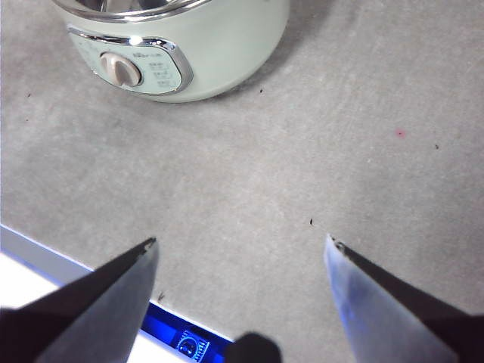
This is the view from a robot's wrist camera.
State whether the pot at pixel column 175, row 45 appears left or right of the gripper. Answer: From what I can see, left.
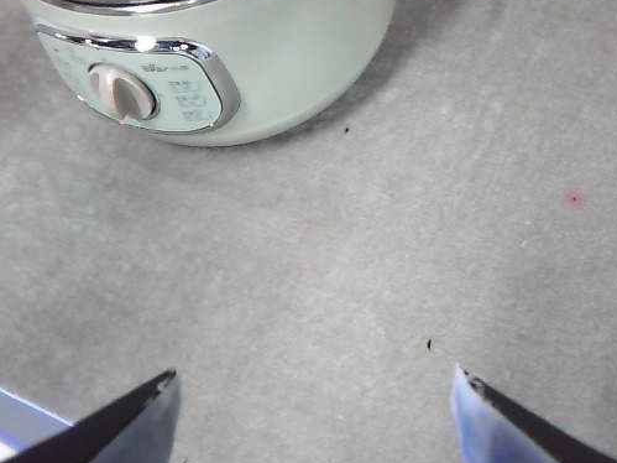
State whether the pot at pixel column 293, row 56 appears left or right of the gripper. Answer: From what I can see, left.
